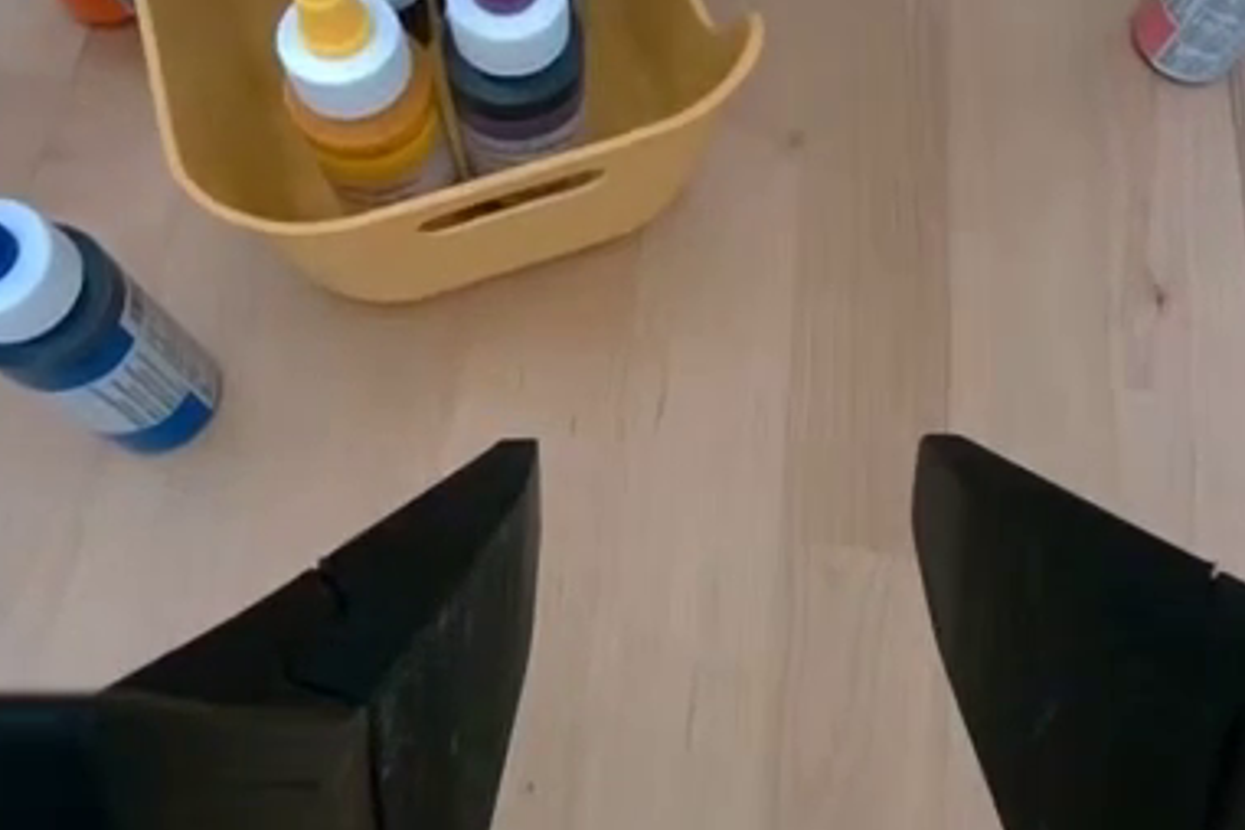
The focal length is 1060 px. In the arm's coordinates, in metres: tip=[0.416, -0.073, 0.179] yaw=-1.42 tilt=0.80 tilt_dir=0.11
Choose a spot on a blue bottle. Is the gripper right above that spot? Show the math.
Blue bottle: pixel (60, 325)
Spot straight below the gripper: (656, 688)
Gap right in the picture ~ -0.129 m
Gap up in the picture ~ 0.064 m
Picture right, in the arm's axes = (cos(yaw), sin(yaw)) = (cos(-1.42), sin(-1.42)) = (0.150, -0.989)
Picture up, in the arm's axes = (-sin(yaw), cos(yaw)) = (0.989, 0.150)
Move = gap right * picture right + gap up * picture up = -0.129 * (0.150, -0.989) + 0.064 * (0.989, 0.150) = (0.044, 0.137) m
New position = tip + move = (0.416, -0.073) + (0.044, 0.137) = (0.460, 0.064) m
Length of the move = sqrt(0.044**2 + 0.137**2) = 0.144 m
Lined up (within 0.02 m)? 0.144 >= 0.02, so no
